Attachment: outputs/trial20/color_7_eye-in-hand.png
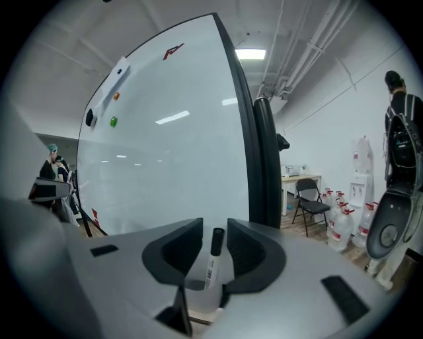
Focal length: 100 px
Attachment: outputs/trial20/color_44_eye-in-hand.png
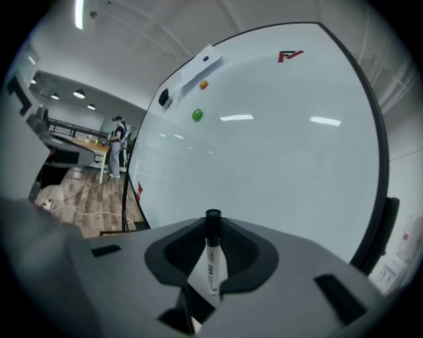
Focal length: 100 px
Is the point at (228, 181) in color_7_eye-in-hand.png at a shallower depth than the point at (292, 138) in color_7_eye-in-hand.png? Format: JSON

{"result": true}

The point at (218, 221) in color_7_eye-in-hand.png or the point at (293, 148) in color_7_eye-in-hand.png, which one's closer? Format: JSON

{"result": "point at (218, 221) in color_7_eye-in-hand.png"}

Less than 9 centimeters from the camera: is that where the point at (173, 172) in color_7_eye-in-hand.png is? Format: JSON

{"result": false}

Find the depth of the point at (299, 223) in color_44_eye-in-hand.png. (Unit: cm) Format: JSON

{"result_cm": 8.5}

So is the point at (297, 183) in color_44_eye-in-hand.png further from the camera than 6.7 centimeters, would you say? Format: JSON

{"result": true}

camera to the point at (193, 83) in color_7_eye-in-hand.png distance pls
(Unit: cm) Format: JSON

{"result_cm": 14.5}

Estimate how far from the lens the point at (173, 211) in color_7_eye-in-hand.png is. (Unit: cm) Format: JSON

{"result_cm": 15.0}

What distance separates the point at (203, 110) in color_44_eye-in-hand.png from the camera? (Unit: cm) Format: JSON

{"result_cm": 22.6}

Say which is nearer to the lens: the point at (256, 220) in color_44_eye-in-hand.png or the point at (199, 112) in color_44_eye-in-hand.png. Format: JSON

{"result": "point at (256, 220) in color_44_eye-in-hand.png"}

